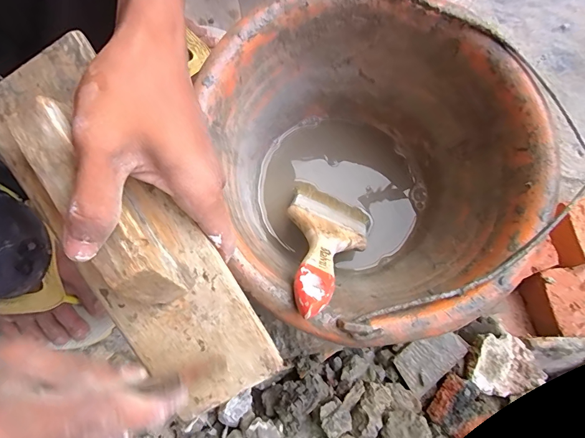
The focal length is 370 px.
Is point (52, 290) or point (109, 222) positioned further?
point (52, 290)

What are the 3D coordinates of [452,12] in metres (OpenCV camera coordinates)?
(0.111, -0.145, 0.262)

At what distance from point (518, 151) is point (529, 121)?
0.02m

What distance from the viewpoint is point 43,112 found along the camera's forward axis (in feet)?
0.56

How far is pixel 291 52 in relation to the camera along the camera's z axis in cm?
29.8

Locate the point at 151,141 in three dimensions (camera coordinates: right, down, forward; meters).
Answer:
(-0.064, -0.035, 0.166)

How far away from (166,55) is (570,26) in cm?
79.7

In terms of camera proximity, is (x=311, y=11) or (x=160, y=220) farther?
(x=311, y=11)

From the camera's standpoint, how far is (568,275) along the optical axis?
43.4cm

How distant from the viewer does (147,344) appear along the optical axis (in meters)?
0.21

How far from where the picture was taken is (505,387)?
1.211 ft

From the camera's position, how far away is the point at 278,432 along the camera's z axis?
13.93 inches

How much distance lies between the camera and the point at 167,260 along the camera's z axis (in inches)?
7.72

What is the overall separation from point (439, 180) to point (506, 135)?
0.08m

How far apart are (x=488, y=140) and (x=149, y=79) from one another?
0.26 meters

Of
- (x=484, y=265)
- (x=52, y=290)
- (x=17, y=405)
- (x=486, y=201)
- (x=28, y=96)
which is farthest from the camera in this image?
(x=52, y=290)

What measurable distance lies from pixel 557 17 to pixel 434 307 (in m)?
0.70

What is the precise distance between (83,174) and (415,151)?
1.017 ft

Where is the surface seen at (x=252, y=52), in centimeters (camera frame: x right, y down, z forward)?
(-3.0, -12.1, 27.0)

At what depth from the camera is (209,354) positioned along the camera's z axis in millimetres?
206

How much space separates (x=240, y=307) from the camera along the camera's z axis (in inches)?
7.94

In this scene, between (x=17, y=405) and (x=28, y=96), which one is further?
(x=28, y=96)

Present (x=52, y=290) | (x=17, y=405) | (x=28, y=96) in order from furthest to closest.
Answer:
(x=52, y=290) > (x=28, y=96) > (x=17, y=405)
